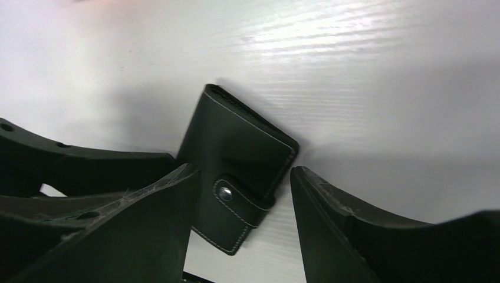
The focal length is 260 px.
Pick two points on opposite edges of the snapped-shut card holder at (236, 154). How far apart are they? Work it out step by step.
Actual span ≈ 7.5 cm
Edges: (183, 142), (272, 205)
Span in the image = √((272 − 183)² + (205 − 142)²) = 109 px
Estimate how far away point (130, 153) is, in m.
0.197
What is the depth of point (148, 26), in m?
0.195
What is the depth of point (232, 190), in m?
0.163
